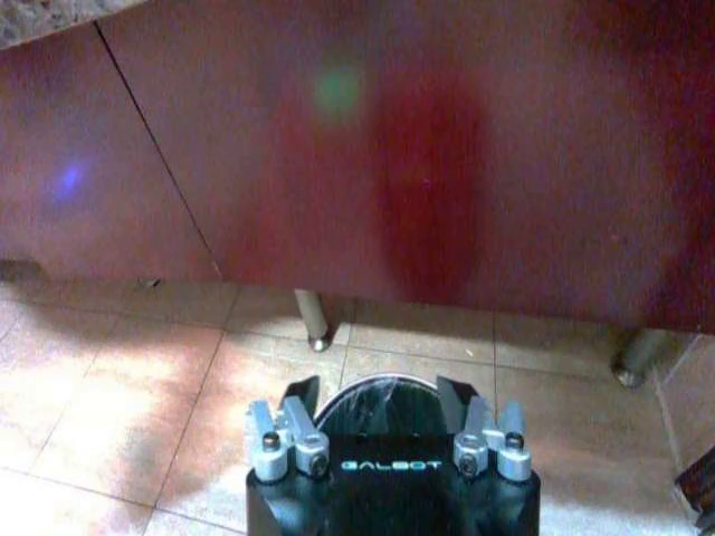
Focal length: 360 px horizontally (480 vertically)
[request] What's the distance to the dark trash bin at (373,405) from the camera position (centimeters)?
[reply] ~46.8 cm
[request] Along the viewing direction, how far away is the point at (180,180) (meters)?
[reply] ~0.511 m
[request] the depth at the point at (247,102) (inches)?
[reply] ~16.3 in
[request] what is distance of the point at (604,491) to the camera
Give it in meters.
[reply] ~0.592 m
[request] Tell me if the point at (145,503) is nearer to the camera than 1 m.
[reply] yep
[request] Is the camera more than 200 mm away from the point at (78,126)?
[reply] yep
